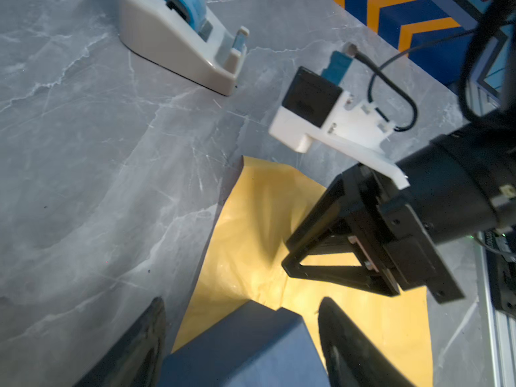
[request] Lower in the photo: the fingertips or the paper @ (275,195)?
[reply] The fingertips.
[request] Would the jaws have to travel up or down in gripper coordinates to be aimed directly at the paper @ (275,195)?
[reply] Down.
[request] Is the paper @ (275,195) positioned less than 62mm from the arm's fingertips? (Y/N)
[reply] N.
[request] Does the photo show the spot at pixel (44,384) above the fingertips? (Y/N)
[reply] N.
